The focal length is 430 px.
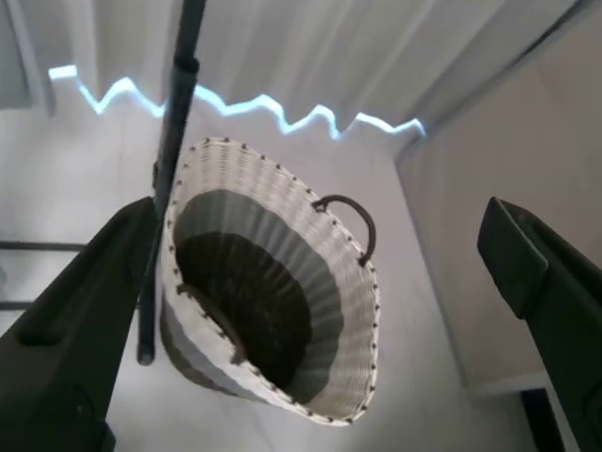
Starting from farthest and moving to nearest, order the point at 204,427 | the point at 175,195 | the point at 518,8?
1. the point at 518,8
2. the point at 204,427
3. the point at 175,195

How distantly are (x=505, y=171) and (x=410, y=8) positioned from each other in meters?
0.509

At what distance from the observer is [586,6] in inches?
43.49

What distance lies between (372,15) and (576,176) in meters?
0.641

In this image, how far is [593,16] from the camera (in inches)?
41.27

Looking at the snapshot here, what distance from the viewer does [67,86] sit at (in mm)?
1186

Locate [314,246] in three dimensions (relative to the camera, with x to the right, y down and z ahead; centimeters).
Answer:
(2.6, 4.0, 89.0)

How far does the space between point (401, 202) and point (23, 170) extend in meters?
1.131

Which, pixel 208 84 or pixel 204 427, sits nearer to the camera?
pixel 204 427

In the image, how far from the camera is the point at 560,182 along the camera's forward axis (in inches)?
43.03

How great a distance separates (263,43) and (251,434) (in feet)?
3.249

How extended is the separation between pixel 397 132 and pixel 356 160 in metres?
0.243

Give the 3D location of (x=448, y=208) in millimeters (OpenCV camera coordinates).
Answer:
(458, -55, 1374)

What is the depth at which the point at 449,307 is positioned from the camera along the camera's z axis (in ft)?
4.374

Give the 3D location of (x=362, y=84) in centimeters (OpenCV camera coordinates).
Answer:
(18.6, -43.4, 133.0)

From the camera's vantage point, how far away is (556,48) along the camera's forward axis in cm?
112.7

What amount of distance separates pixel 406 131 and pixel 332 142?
1.102ft

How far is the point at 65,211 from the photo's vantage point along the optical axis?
1050mm

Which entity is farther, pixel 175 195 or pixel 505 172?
pixel 505 172

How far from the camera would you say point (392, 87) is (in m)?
1.396

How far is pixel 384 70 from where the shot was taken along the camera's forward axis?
1.273 meters

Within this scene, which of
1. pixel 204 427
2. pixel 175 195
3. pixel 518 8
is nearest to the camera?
pixel 175 195

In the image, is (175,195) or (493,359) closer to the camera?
(175,195)
